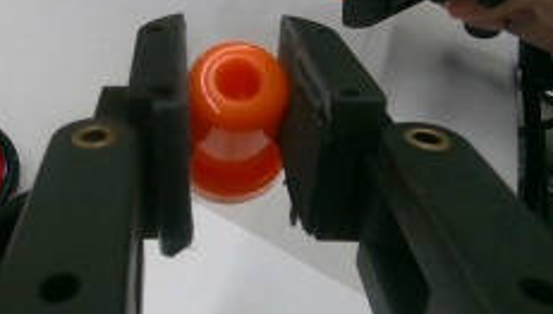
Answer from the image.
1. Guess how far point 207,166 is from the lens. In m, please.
0.10 m
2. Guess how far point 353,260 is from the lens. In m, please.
0.24 m
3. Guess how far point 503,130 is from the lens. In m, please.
0.35 m
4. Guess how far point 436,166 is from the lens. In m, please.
0.07 m
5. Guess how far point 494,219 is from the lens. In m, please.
0.07 m
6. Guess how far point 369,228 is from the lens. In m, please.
0.09 m
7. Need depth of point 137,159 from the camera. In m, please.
0.07 m
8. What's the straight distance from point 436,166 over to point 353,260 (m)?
0.17 m
